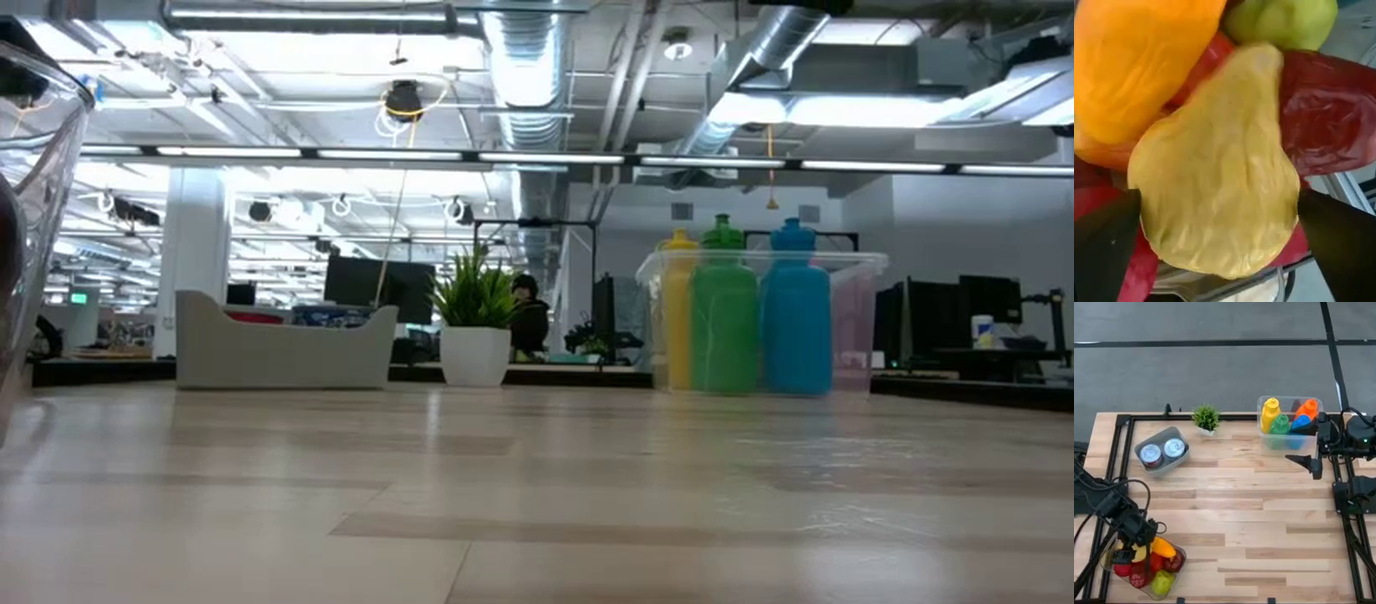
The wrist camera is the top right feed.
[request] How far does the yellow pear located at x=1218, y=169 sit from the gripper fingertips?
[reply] 1.6 cm.
